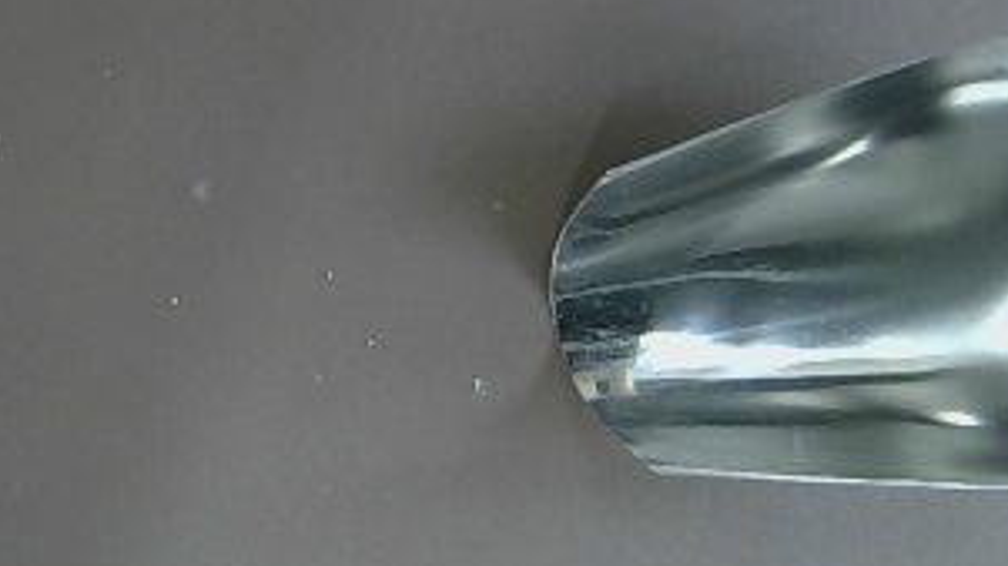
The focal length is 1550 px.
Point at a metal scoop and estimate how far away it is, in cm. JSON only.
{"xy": [969, 266], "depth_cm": 33.9}
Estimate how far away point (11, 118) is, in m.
0.369
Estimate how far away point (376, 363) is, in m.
0.369
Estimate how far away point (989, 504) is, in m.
0.371
